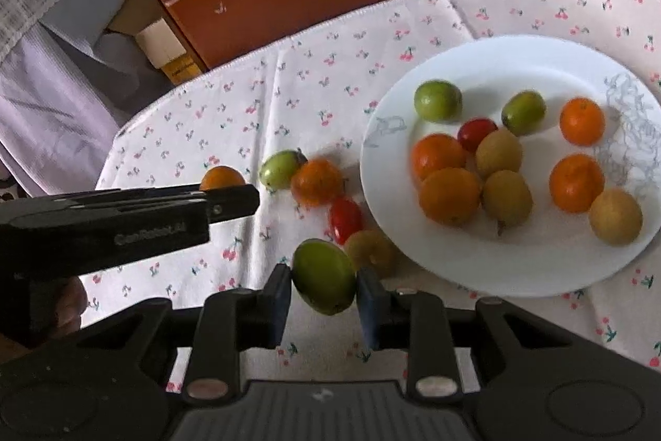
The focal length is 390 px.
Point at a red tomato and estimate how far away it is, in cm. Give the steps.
Pixel: (344, 219)
Edges: (330, 230), (359, 206)
Apparent size = sqrt((359 - 330)^2 + (230 - 206)^2) = 38 px
Actual size: about 2.3 cm
Distance from the camera = focal length * actual size / apparent size = 390 * 2.3 / 38 = 23.6 cm
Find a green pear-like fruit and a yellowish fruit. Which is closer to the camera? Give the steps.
Green pear-like fruit: pixel (279, 171), depth: about 26.5 cm
Yellowish fruit: pixel (371, 252), depth: about 20.0 cm
Comparison: 20.0 < 26.5
Closer to the camera: yellowish fruit
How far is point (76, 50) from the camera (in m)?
0.502
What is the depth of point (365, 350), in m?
0.186
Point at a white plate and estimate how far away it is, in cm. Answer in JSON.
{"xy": [616, 259], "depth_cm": 14.5}
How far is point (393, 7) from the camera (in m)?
0.373
